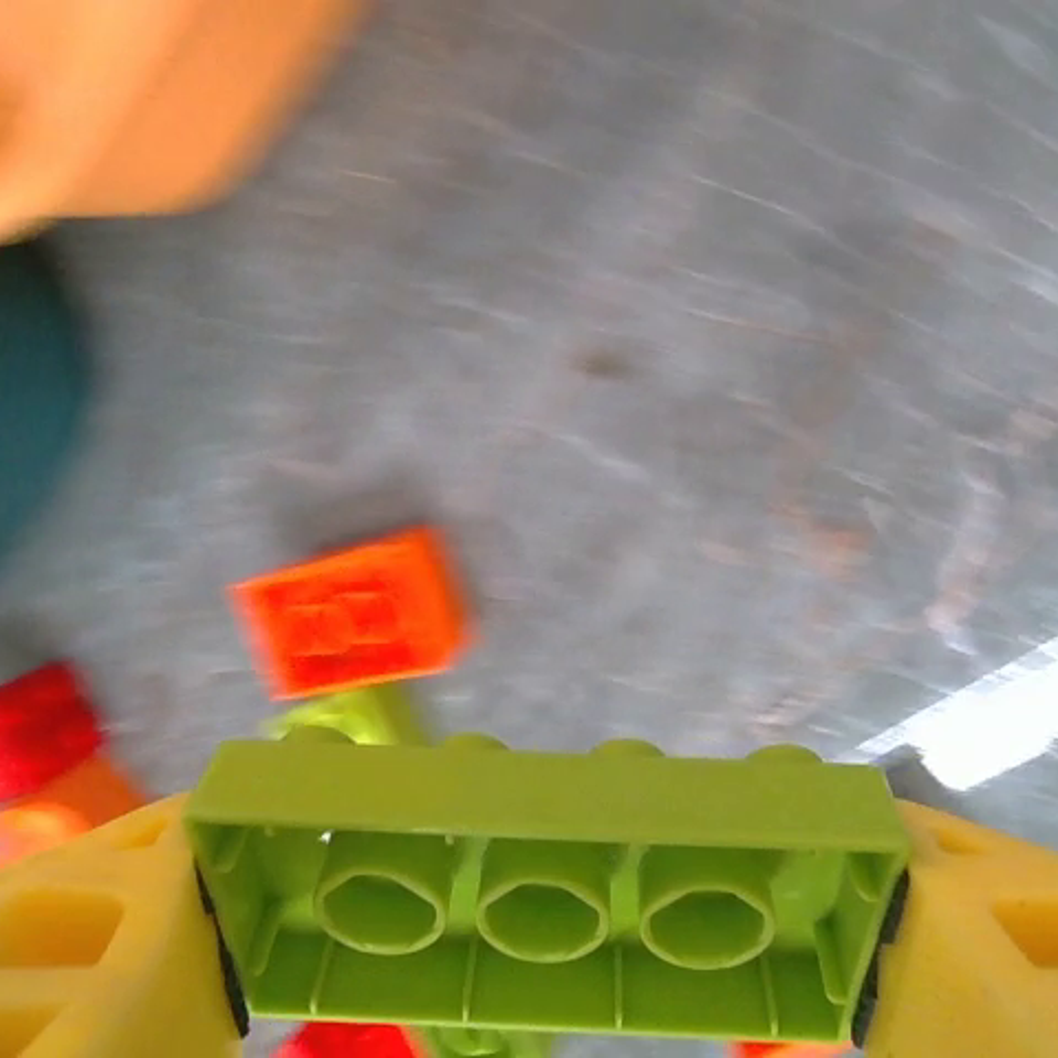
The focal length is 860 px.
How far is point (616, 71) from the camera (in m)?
0.176
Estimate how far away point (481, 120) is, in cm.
18.7
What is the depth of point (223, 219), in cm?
21.4
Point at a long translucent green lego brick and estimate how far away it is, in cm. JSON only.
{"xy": [622, 887], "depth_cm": 8.0}
